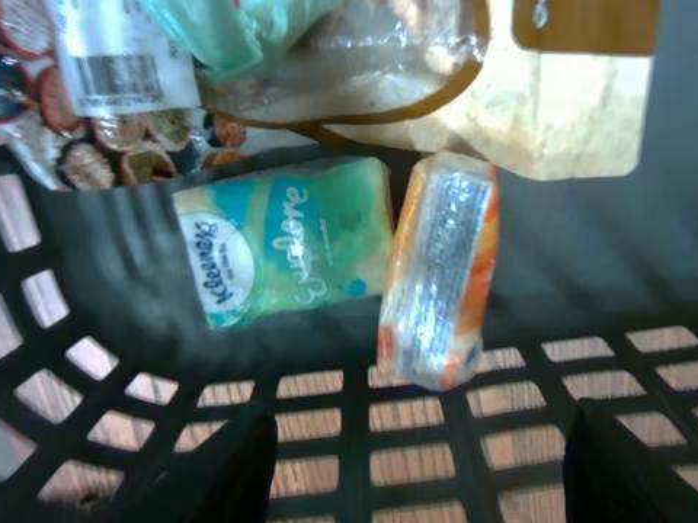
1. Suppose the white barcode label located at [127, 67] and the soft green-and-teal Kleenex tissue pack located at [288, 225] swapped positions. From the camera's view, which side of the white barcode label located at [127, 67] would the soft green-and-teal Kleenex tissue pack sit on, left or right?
Left
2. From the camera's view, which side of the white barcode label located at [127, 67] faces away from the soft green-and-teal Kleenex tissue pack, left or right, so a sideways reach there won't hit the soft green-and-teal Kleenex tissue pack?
Left
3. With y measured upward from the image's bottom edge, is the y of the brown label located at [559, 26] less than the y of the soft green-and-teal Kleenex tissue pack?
No
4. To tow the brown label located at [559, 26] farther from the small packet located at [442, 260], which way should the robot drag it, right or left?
Right
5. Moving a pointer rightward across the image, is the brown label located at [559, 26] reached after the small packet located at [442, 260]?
Yes
